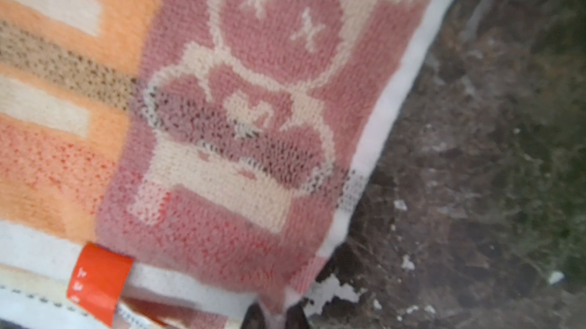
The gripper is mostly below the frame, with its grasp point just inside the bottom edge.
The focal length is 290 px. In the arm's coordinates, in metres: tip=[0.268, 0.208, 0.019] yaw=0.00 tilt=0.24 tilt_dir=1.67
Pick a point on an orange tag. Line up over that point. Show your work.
Orange tag: pixel (101, 267)
Spot straight below the gripper: (270, 317)
Offset right in the image ≈ -0.049 m
Offset up in the image ≈ 0.021 m
Image right, in the arm's axes = (cos(yaw), sin(yaw)) = (cos(0.00), sin(0.00)) = (1.000, 0.000)
Image up, in the arm's axes = (-sin(yaw), cos(yaw)) = (0.000, 1.000)
Move = offset right * image right + offset up * image up = -0.049 * (1.000, 0.000) + 0.021 * (0.000, 1.000) = (-0.049, 0.021) m
Goal = tip + move = (0.268, 0.208) + (-0.049, 0.021) = (0.219, 0.229) m
Distance to move = sqrt((-0.049)^2 + 0.021^2) = 0.053 m
Lined up before the move (within 0.02 m)? 0.053 >= 0.02, so no
